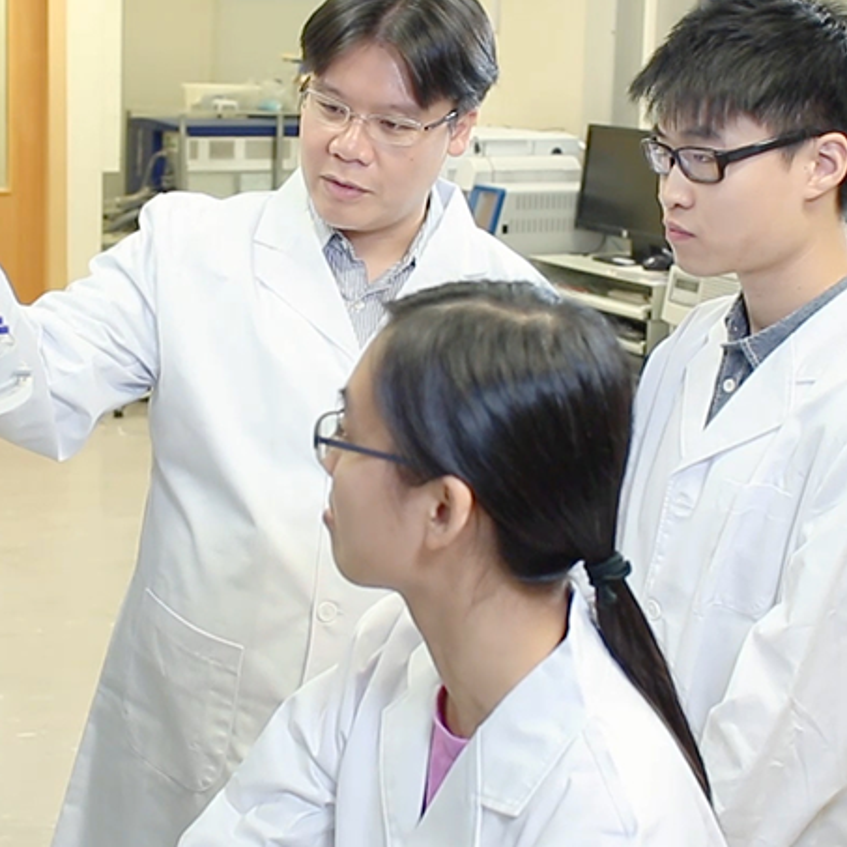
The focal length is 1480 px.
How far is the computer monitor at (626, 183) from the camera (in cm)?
427.3
